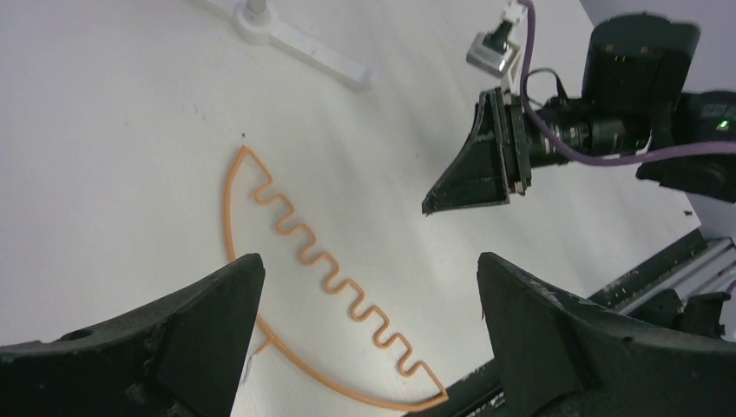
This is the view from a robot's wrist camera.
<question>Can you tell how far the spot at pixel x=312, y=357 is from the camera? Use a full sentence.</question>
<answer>The range from the camera to the spot at pixel x=312, y=357 is 0.448 meters.</answer>
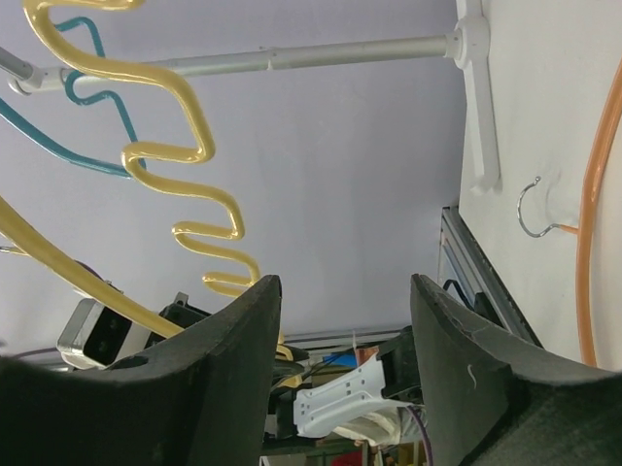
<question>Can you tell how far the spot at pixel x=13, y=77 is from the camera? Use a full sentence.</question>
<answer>The range from the camera to the spot at pixel x=13, y=77 is 0.509 meters.</answer>
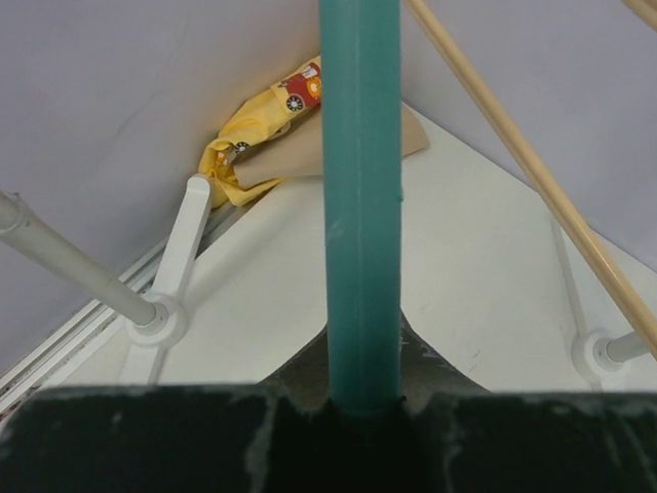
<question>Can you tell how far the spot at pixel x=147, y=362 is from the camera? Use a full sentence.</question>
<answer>The range from the camera to the spot at pixel x=147, y=362 is 0.482 meters.</answer>
